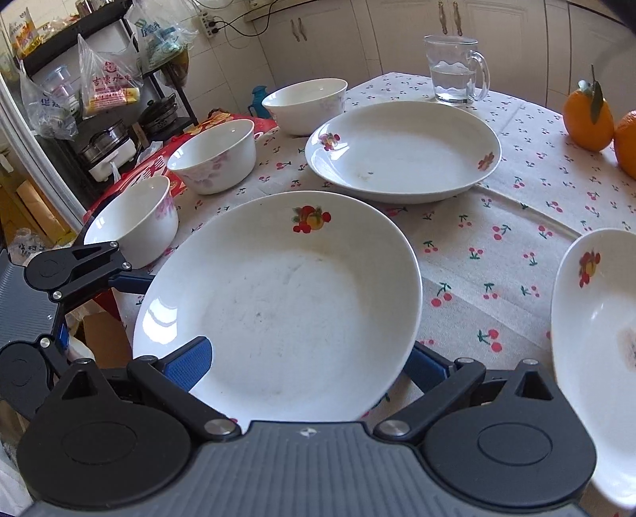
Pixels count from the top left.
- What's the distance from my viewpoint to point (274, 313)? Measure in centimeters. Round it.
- I'd estimate 19 centimeters.
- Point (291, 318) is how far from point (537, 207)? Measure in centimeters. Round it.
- Approximately 22 centimeters.
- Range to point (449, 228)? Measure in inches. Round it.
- 8 inches, roughly.
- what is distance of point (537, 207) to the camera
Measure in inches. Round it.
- About 7 inches from the camera.
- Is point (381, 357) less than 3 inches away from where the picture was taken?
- Nope.
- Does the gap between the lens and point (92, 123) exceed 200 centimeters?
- Nope.
